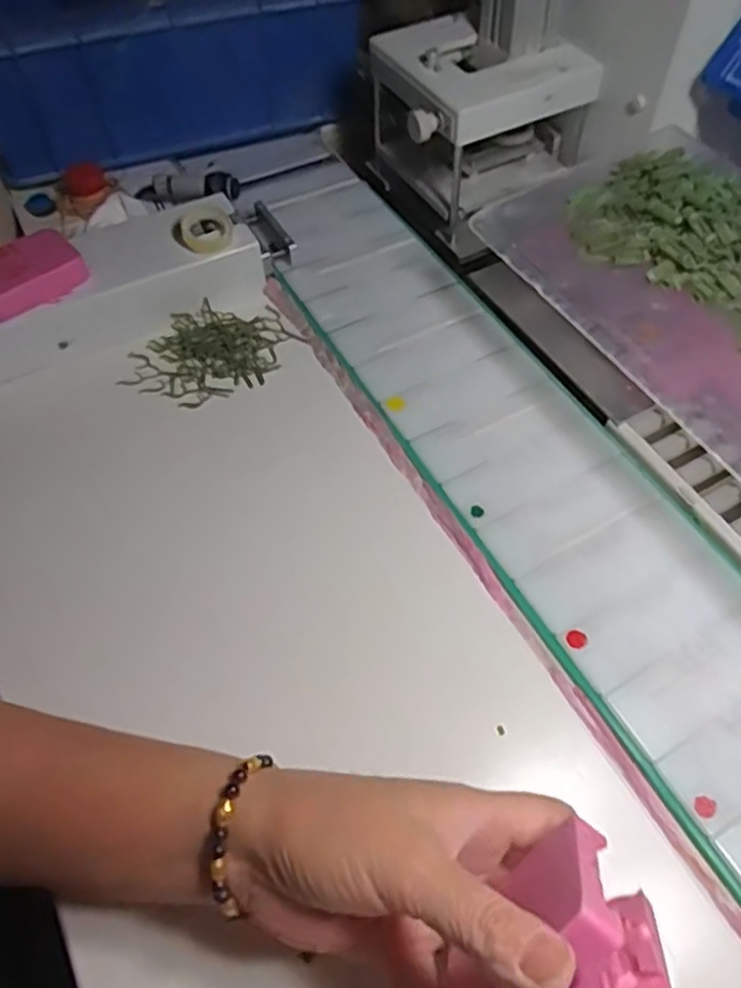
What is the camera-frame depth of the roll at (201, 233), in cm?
50.8
